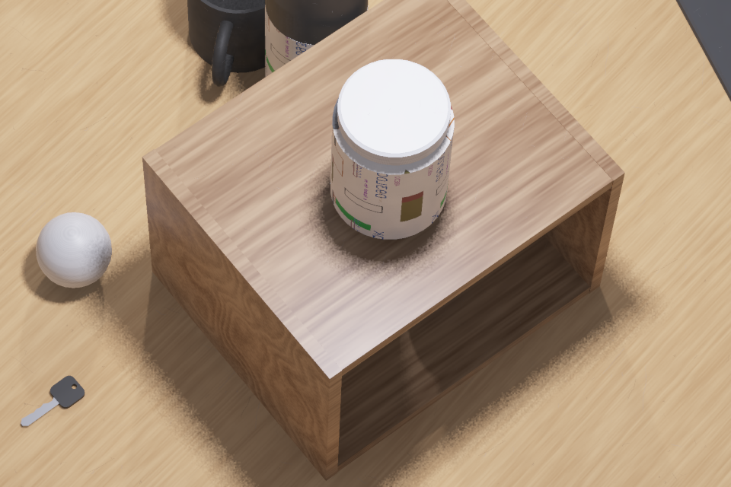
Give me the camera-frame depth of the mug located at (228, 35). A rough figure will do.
2.2 m.
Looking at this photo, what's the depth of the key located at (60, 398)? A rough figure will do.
2.1 m.
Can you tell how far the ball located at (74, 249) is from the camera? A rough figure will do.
2.1 m.
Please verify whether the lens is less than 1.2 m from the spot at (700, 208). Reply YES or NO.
NO.
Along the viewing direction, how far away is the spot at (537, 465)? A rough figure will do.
2.1 m.
